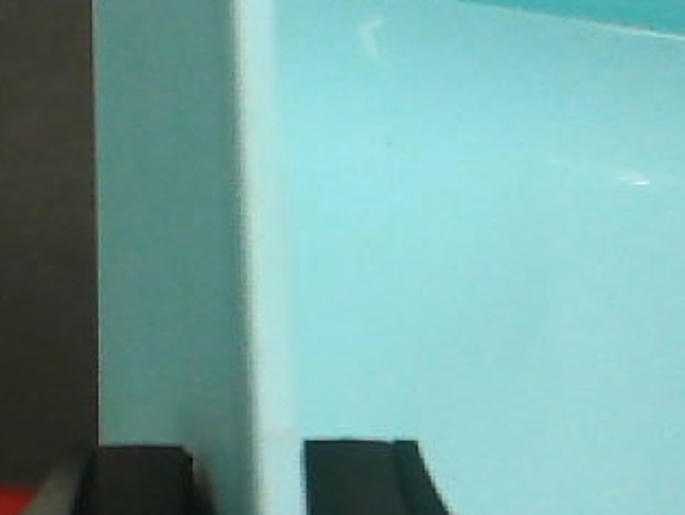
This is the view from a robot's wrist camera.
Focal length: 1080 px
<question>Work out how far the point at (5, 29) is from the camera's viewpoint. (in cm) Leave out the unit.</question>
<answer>78.1</answer>
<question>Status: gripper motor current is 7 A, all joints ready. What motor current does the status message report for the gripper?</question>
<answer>7 A</answer>
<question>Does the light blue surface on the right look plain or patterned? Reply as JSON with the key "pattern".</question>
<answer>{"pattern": "plain"}</answer>
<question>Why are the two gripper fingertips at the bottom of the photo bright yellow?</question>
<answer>They aren't yellow; the two fingertips are black.</answer>
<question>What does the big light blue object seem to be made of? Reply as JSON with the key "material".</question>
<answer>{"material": "plastic"}</answer>
